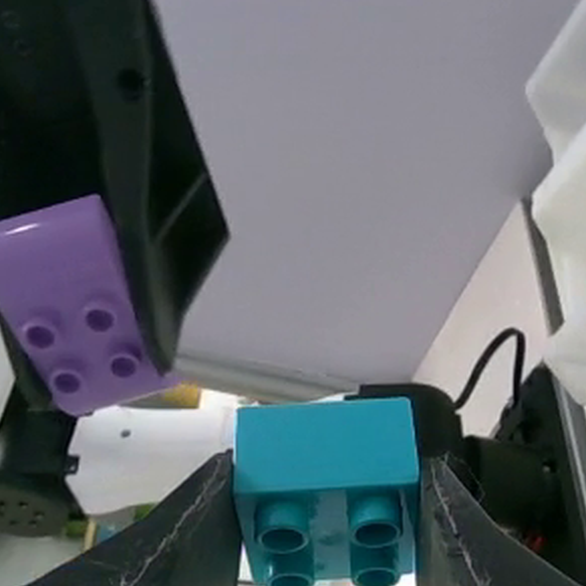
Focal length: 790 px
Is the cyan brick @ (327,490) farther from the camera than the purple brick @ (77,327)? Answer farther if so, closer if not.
closer
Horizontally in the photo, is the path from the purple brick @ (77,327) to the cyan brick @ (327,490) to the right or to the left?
right
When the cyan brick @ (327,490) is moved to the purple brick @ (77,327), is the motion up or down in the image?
up
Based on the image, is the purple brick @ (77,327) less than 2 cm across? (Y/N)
N
